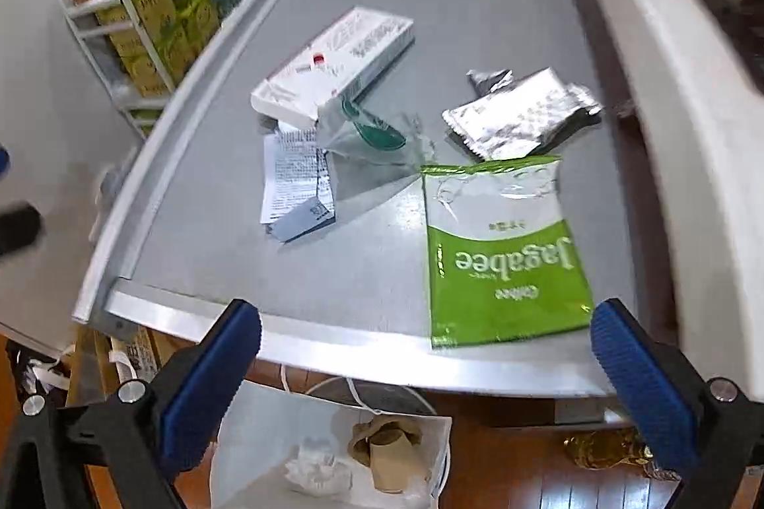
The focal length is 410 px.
The white box and the grey table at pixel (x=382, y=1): which one is nearer to the camera? Reply in plain English. Answer: Going with the white box.
The printed leaflet and the green snack bag at pixel (x=504, y=272): which one is nearer to the camera? Reply in plain English. Answer: Going with the green snack bag.
The silver foil wrapper and the white paper bag at pixel (x=263, y=443): which one is nearer to the camera? Reply in plain English. Answer: Going with the silver foil wrapper.
What's the grasp width for the green snack bag at pixel (x=504, y=272)? (Unit: centimetres) Reply in plain English. Answer: Just about 8.7cm.
Now find how far the silver foil wrapper at pixel (x=521, y=113) is from the green snack bag at pixel (x=504, y=272). (Unit: centimetres) Reply in plain English. Answer: About 12.1cm apart.
